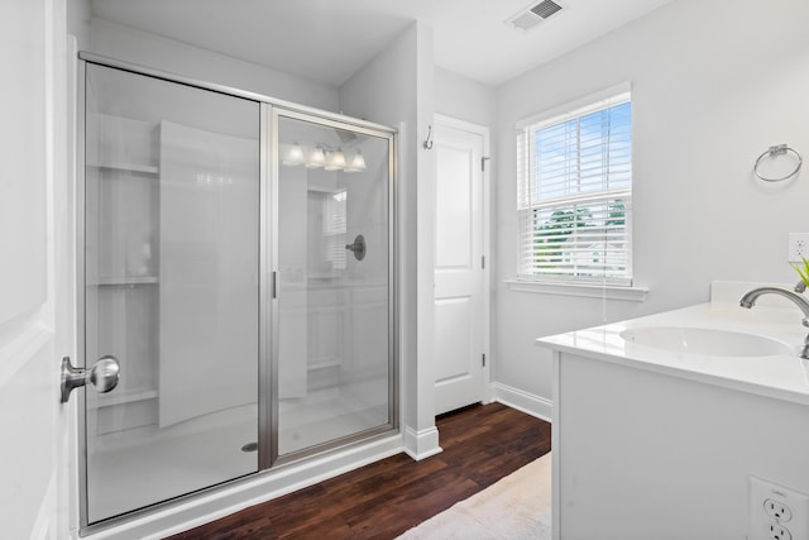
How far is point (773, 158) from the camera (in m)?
1.76
